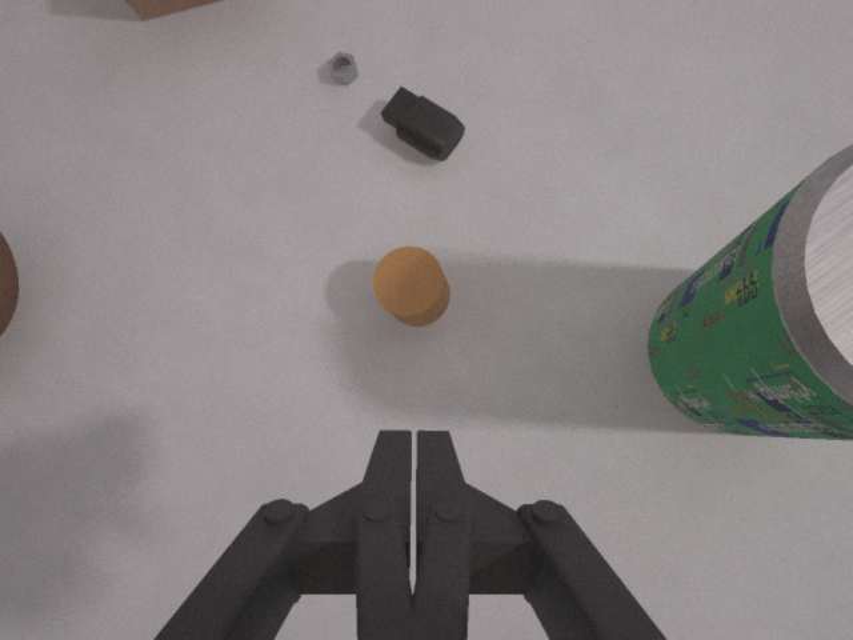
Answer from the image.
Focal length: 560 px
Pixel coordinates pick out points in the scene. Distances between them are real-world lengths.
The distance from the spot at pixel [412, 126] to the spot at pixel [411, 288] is 7.8 cm.
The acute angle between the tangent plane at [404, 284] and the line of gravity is 90 degrees.
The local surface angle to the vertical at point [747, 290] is 0 degrees.
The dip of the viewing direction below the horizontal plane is 76 degrees.
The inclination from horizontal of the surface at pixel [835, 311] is 0 degrees.
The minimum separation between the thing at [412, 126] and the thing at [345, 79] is 2.9 cm.
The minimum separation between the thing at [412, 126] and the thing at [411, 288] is 4.7 cm.
